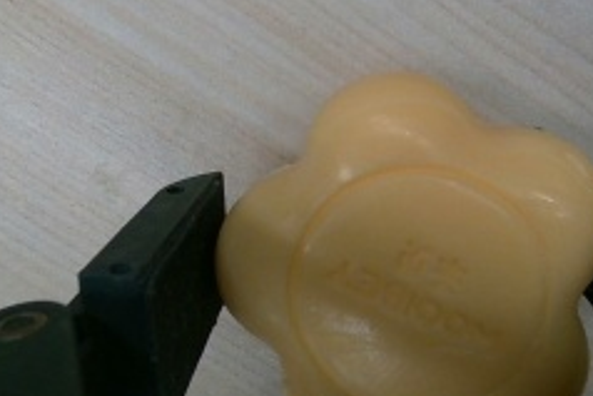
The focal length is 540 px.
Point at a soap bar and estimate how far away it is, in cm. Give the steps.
Position in the image: (414, 270)
Opposite edges: (238, 204), (587, 356)
Apparent size = sqrt((587 - 238)**2 + (356 - 204)**2) = 381 px
Real size ~ 5.3 cm
Distance = focal length * real size / apparent size = 540 * 5.3 / 381 = 7.5 cm
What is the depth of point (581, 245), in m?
0.071
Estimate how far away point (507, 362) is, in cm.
7.1
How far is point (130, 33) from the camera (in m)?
0.116
